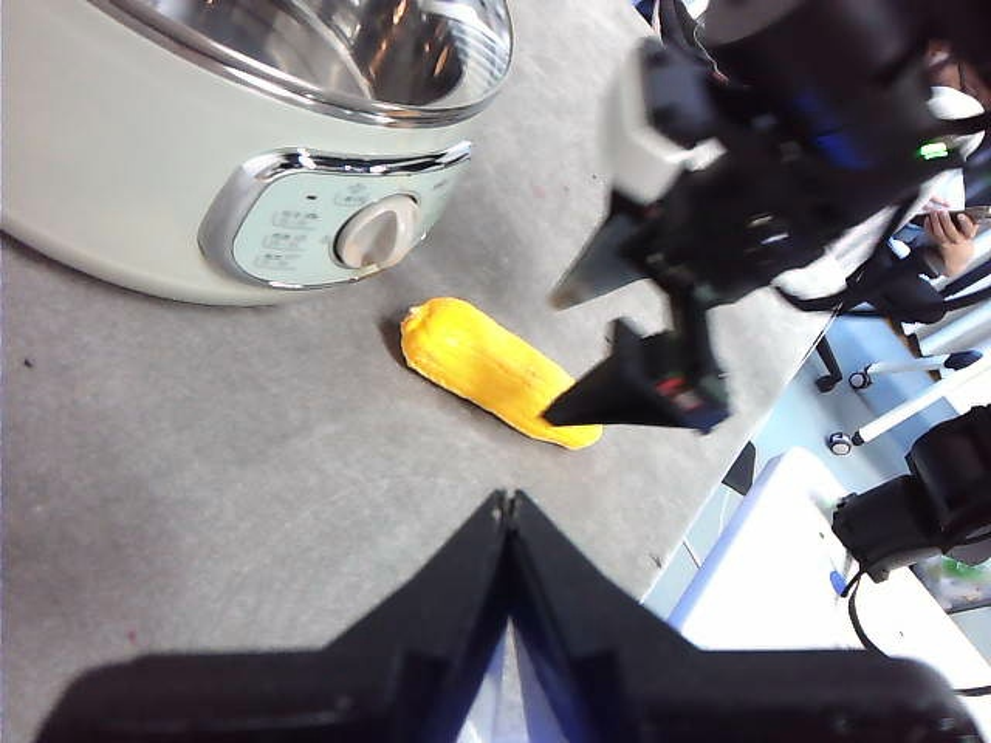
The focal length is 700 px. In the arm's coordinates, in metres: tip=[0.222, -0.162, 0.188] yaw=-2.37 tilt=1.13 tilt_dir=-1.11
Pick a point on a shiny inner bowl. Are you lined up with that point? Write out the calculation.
Shiny inner bowl: at (349, 37)
Going straight down, the gripper lands at: (235, 719)
Gap right in the picture ≈ -0.036 m (as if seen from straight overhead; perspective puts the point's pixel right of the landing spot)
Gap up in the picture ≈ 0.327 m
Picture right, in the arm's axes = (cos(yaw), sin(yaw)) = (cos(-2.37), sin(-2.37)) = (-0.717, -0.697)
Picture up, in the arm's axes = (-sin(yaw), cos(yaw)) = (0.697, -0.717)
Move = gap right × picture right + gap up × picture up = -0.036 × (-0.717, -0.697) + 0.327 × (0.697, -0.717) = (0.254, -0.209) m
Goal = tip + move = (0.222, -0.162) + (0.254, -0.209) = (0.476, -0.371) m
Length of the move = √(0.254² + (-0.209)²) = 0.329 m
Lined up (within 0.02 m)? 0.329 ≥ 0.02, so no
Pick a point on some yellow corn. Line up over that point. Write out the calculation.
Yellow corn: at (456, 344)
Going straight down, the gripper lands at: (235, 719)
Gap right in the picture ≈ 0.062 m
Gap up in the picture ≈ 0.181 m
Picture right, in the arm's axes = (cos(yaw), sin(yaw)) = (cos(-2.37), sin(-2.37)) = (-0.717, -0.697)
Picture up, in the arm's axes = (-sin(yaw), cos(yaw)) = (0.697, -0.717)
Move = gap right × picture right + gap up × picture up = 0.062 × (-0.717, -0.697) + 0.181 × (0.697, -0.717) = (0.082, -0.173) m
Goal = tip + move = (0.222, -0.162) + (0.082, -0.173) = (0.304, -0.335) m
Length of the move = √(0.082² + (-0.173)²) = 0.191 m
Already lined up (within 0.02 m)? 0.191 ≥ 0.02, so no
